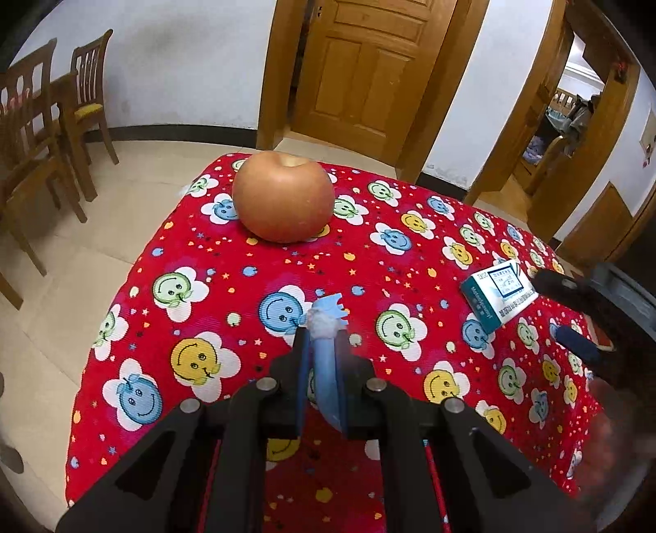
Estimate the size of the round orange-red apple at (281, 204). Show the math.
Real size ≈ 6.4 cm
Endpoints: (275, 243), (290, 154)
Size in the image = √((290 - 275)² + (243 - 154)²) = 90 px
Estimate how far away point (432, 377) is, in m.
0.140
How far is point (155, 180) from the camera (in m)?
1.050
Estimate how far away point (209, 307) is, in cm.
14.0
